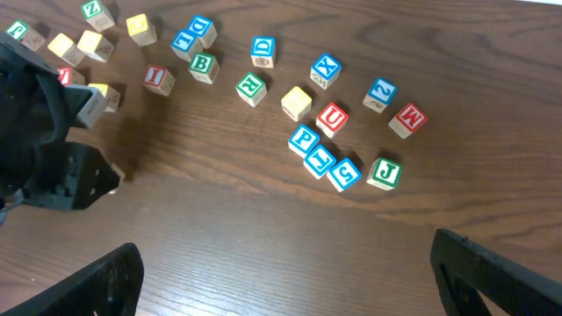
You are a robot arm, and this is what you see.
Which one are the fingertips closer to: the blue block located at (327, 66) or the green cube located at (383, 178)? Answer: Of the blue block located at (327, 66) and the green cube located at (383, 178), the fingers are closer to the green cube.
